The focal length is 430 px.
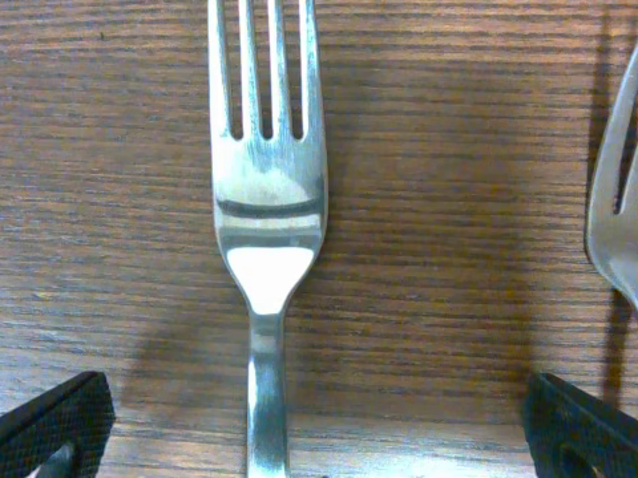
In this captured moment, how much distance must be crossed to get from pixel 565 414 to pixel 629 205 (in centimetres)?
5.1

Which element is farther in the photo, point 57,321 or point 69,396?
point 57,321

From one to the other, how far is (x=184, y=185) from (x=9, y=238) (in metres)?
0.045

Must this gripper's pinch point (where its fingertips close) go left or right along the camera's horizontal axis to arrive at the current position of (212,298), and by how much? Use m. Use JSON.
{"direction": "left", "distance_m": 0.024}

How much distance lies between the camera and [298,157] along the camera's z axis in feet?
0.312

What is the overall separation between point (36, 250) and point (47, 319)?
1.7 cm

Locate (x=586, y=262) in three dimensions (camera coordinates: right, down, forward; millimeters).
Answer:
(62, 5, 100)

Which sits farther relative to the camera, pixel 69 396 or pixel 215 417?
pixel 215 417

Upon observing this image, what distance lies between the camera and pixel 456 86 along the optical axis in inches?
3.95

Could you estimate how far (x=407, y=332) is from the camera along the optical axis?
0.331ft

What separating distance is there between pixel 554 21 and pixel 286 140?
6.8cm

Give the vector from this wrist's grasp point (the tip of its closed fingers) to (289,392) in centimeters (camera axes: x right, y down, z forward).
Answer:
(-0.5, 0.2, 0.6)

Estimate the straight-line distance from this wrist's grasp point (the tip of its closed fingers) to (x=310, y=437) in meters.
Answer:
0.014

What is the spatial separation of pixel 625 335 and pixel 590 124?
4.9cm

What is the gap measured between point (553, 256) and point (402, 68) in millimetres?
56

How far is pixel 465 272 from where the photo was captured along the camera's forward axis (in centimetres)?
10.0

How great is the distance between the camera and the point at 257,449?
94mm

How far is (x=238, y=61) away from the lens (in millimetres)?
100

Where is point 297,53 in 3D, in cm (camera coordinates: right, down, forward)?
(-0.5, -4.3, 9.9)

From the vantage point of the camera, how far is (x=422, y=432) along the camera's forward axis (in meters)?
0.101

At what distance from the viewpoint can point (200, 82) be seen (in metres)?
0.102

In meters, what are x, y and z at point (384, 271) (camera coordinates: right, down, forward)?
(0.015, 0.008, 0.101)

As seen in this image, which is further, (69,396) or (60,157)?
(60,157)

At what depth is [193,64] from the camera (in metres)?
0.102
